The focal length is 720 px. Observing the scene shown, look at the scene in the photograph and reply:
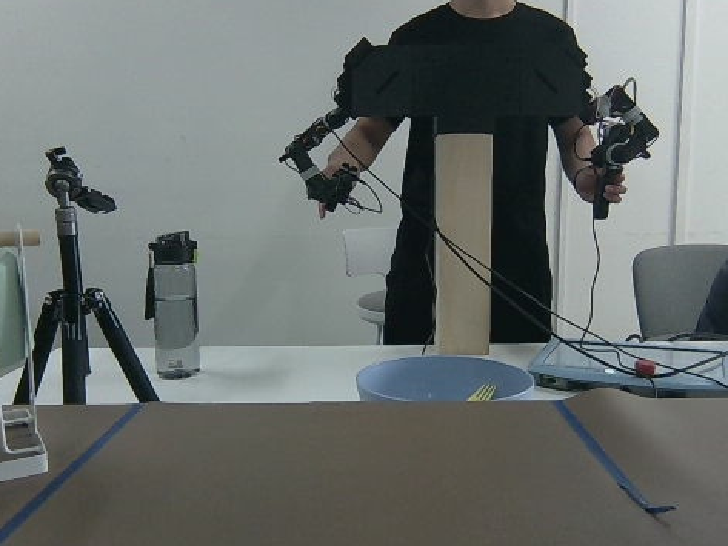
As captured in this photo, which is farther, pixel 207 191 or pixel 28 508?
pixel 207 191

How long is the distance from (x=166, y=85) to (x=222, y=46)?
22.7cm

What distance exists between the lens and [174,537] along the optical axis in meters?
0.43

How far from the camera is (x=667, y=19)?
97.46 inches

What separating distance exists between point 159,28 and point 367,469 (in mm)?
2229

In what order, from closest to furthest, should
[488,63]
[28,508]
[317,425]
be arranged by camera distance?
[28,508]
[317,425]
[488,63]

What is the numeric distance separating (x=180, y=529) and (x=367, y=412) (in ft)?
0.81

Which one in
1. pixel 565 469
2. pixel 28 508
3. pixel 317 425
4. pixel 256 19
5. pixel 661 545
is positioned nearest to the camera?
pixel 661 545

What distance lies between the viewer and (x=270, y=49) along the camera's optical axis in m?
2.44

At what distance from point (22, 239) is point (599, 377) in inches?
31.00

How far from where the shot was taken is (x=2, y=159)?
2453 mm

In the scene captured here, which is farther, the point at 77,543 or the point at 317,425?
the point at 317,425

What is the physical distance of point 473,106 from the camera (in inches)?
48.21

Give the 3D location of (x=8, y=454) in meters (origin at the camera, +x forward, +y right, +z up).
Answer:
(0.542, -0.266, -0.136)

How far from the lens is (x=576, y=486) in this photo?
1.615 ft

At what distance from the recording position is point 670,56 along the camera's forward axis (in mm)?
2490

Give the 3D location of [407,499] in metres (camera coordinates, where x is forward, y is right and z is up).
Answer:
(0.478, 0.029, -0.152)

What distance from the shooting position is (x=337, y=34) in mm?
2444

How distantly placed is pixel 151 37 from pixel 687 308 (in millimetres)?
1880

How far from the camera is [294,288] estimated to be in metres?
2.55

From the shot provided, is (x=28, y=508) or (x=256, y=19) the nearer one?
(x=28, y=508)

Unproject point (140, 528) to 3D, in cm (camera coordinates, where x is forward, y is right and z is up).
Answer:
(44.4, -13.8, -15.8)

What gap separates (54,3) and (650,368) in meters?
2.24
